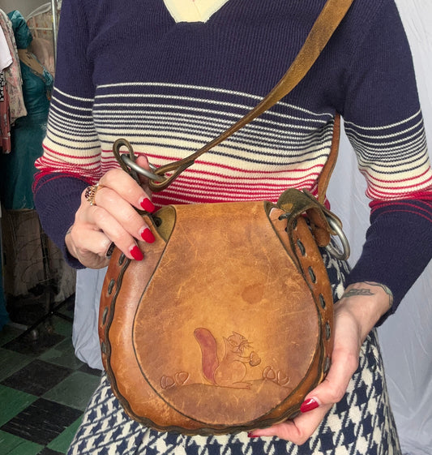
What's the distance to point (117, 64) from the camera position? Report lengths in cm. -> 81.4 cm
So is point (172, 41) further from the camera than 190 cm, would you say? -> No
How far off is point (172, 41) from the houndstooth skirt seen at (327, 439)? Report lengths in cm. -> 40.3 cm
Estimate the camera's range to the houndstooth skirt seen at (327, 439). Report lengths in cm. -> 75.6 cm
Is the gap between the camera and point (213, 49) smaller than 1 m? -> Yes
